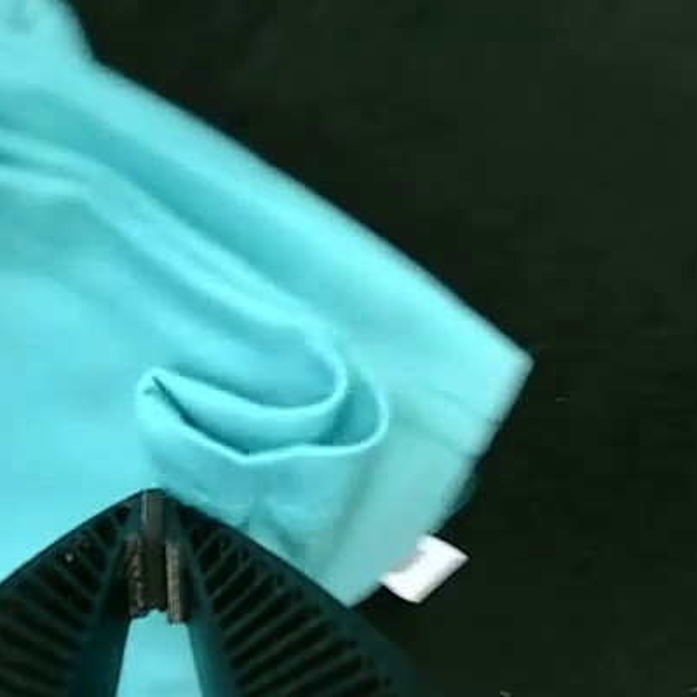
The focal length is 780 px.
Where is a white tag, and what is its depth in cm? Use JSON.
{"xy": [436, 558], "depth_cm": 16.4}
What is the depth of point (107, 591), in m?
0.11
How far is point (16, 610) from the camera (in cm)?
10.2
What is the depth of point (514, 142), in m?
0.15
